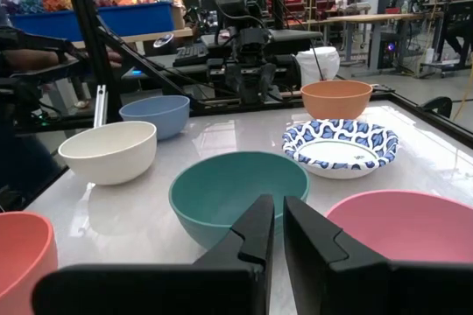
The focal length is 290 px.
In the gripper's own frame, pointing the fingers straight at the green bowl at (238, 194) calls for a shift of 3 cm to the left and 12 cm down.
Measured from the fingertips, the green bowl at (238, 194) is 28 cm away.
